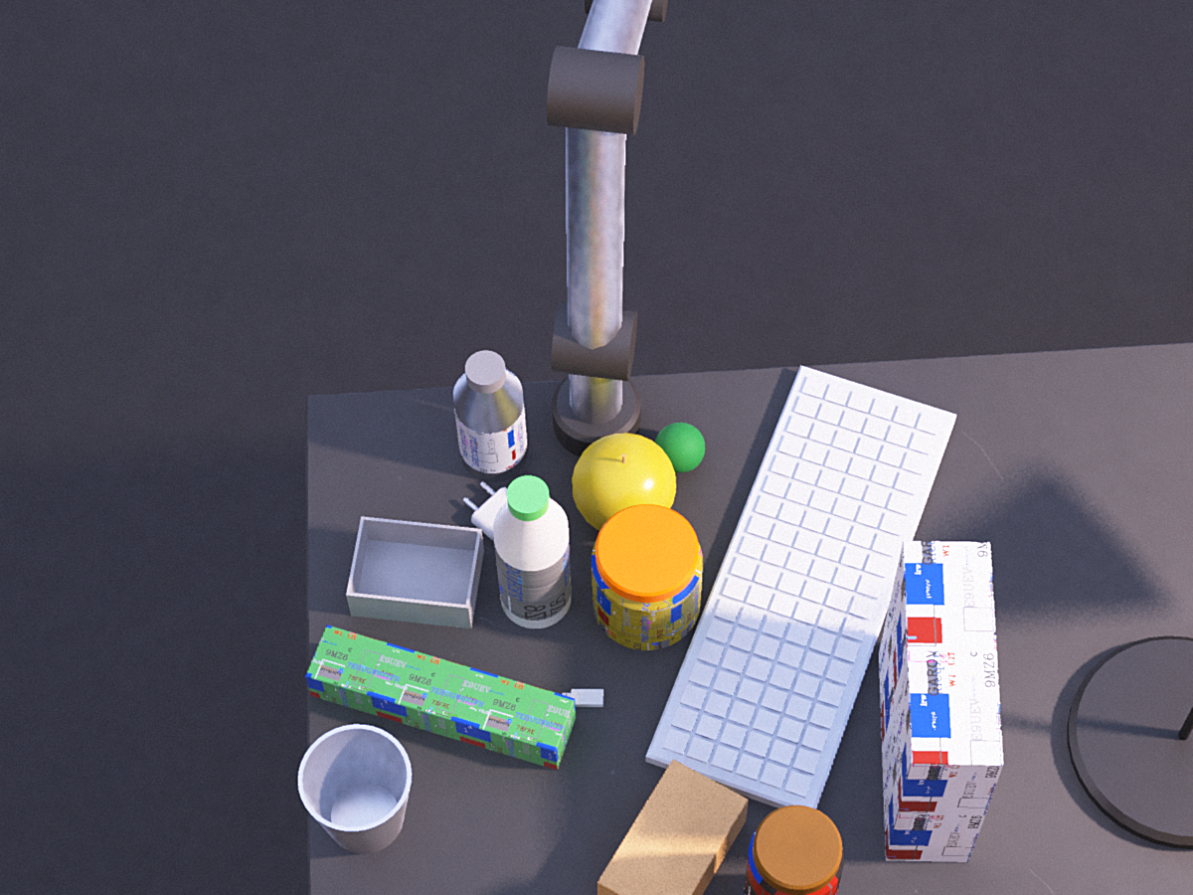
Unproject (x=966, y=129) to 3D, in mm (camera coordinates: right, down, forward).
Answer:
(453, -388, 3009)

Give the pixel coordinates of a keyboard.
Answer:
(802, 591)

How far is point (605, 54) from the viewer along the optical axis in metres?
1.62

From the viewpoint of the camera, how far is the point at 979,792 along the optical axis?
1662mm

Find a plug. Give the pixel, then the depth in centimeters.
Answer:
(587, 697), 184.5 centimeters

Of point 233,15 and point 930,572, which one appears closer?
point 930,572

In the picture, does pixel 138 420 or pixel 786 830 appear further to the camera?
pixel 138 420

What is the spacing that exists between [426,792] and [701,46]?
149.0 centimetres

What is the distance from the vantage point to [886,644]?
180.6 centimetres

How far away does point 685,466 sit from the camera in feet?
6.30

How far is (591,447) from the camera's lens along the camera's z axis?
1888 mm

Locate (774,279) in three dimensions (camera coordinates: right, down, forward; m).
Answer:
(0.211, -0.198, 2.907)

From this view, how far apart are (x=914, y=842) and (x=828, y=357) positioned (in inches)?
46.02

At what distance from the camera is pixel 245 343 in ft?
9.43

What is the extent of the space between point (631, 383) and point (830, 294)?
99.0 centimetres

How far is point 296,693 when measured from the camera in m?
2.66

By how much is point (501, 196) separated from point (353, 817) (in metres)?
1.30

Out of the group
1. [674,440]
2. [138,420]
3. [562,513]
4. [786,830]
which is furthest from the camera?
[138,420]

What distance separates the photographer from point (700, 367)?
2851 millimetres
